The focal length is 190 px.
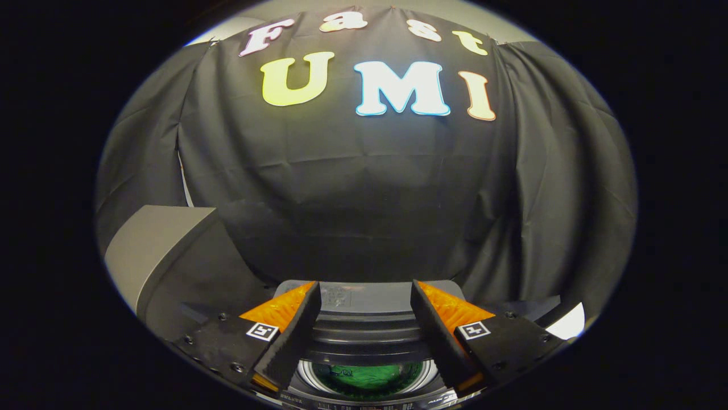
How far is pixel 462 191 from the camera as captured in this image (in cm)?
76.4

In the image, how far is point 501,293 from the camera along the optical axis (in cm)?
70.7

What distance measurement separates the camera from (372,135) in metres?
0.640

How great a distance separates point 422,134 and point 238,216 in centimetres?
90.3

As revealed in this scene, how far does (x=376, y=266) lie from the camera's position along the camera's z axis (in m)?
0.908

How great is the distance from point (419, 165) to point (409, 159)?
0.052 metres

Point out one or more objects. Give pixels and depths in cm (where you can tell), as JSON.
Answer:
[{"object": "grey panel", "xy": [369, 298], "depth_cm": 30.6}, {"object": "washing machine", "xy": [369, 341]}]

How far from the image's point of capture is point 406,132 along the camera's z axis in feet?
2.074

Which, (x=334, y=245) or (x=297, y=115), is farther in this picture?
(x=334, y=245)

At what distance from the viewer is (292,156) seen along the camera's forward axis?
66.1 cm

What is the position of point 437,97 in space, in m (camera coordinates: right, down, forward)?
(0.264, -0.509, 0.551)

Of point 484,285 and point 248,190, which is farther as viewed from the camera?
point 484,285

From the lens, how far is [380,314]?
0.273m

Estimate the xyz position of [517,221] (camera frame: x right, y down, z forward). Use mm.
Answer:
(672, 43, 651)

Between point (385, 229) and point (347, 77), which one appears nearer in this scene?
point (347, 77)

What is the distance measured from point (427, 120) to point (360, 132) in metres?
0.264

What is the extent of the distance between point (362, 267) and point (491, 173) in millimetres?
830

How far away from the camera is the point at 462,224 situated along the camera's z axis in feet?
2.807
